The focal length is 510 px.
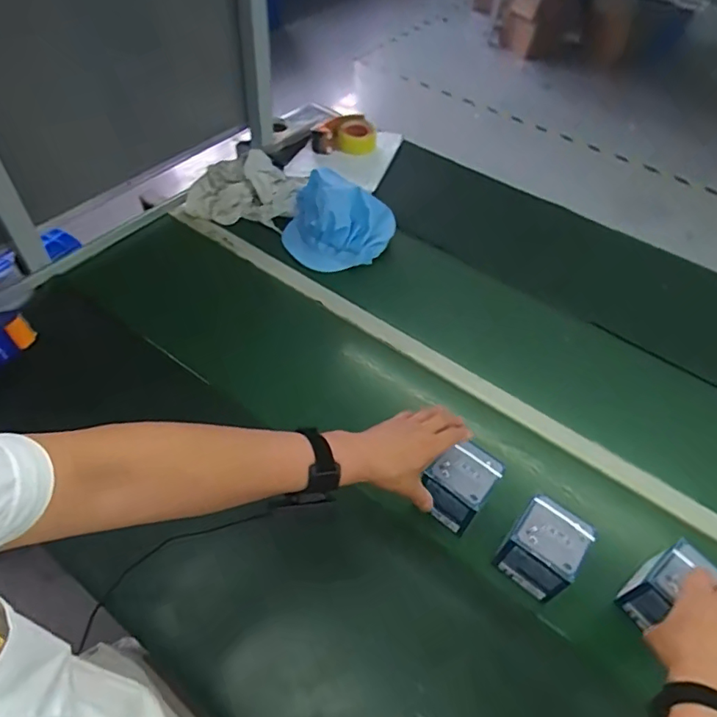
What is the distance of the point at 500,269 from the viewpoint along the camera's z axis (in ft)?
3.410

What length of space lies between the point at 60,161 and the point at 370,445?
87.0 cm

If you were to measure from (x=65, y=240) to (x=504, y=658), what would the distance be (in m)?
1.278

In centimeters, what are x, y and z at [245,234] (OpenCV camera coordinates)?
(-24.9, -27.4, 113.5)

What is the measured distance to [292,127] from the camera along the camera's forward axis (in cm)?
139.7

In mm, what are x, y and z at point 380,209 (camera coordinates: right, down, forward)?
(46, -307, 1060)

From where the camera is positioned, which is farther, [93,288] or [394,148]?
[394,148]

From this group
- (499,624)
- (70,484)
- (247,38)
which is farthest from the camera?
(247,38)

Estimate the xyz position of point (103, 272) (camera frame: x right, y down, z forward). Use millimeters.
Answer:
(-509, -172, 1026)

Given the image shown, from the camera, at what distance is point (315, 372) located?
1.190 metres

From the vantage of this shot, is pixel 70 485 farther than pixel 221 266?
No

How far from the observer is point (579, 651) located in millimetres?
621

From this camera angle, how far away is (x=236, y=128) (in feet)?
4.207

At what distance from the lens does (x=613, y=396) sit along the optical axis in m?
1.078

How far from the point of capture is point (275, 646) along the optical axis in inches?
23.78

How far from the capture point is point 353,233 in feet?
3.364

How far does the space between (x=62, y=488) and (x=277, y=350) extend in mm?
808

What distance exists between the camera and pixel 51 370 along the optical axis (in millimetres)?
959

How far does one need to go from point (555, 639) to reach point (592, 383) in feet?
1.952

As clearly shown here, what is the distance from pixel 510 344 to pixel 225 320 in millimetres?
616

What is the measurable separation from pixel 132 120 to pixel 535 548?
970mm

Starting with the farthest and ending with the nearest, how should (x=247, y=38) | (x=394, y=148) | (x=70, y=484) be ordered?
1. (x=394, y=148)
2. (x=247, y=38)
3. (x=70, y=484)

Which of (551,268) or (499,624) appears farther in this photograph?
(551,268)
